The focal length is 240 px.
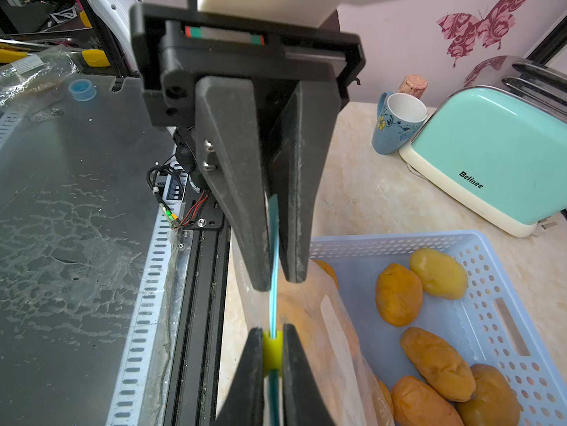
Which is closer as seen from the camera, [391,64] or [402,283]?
[402,283]

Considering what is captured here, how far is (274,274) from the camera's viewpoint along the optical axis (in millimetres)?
106

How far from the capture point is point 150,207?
1.419 feet

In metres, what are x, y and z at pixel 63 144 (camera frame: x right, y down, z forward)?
(-0.458, -0.132, 0.471)

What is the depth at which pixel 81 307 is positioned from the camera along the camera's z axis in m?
0.347

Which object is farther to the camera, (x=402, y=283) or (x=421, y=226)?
(x=421, y=226)

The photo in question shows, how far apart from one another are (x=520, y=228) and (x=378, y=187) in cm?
25.9

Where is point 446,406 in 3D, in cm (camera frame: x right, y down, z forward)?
(19.8, 21.9, 30.7)

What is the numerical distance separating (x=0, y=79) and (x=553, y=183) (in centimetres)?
103.5

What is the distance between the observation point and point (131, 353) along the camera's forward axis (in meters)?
0.330

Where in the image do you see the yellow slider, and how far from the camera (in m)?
(272, 350), 0.088 m

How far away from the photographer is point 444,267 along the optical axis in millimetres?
387

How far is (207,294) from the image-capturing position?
0.380 metres

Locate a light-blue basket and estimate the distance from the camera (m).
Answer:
[403,240], 0.381 m

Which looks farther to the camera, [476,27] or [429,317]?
[476,27]

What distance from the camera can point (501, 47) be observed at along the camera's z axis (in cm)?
58.5

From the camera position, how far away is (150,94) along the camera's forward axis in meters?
0.107

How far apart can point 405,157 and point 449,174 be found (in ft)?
0.295

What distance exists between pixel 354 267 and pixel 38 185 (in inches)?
23.51
